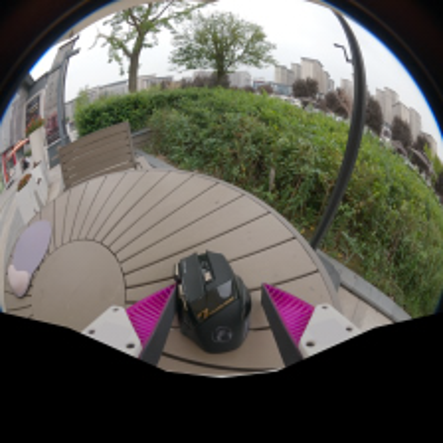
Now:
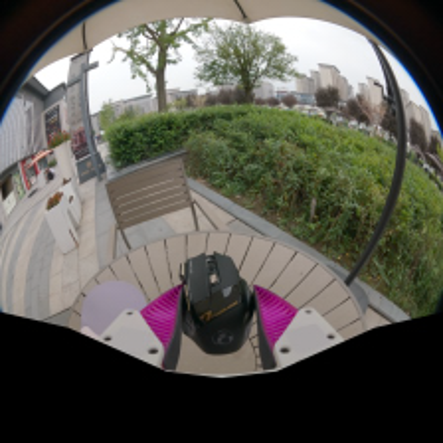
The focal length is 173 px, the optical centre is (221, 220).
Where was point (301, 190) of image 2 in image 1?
[260, 161]
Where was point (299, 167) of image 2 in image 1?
[259, 138]
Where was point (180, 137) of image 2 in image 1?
[146, 116]
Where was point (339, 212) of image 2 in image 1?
[299, 181]
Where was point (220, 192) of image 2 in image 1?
[178, 167]
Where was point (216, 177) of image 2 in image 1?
[175, 151]
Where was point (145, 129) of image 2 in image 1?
[111, 109]
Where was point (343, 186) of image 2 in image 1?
[303, 154]
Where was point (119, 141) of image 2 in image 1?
[86, 121]
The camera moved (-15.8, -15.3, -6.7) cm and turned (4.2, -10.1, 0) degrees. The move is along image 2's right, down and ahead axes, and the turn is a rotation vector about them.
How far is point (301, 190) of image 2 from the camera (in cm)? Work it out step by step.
In image 1: (260, 161)
Lens distortion: too large to triangulate
Depth by eye: about 161.3 cm
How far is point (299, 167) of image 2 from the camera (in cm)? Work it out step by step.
In image 1: (259, 138)
Lens distortion: too large to triangulate
Depth by eye: about 158.1 cm
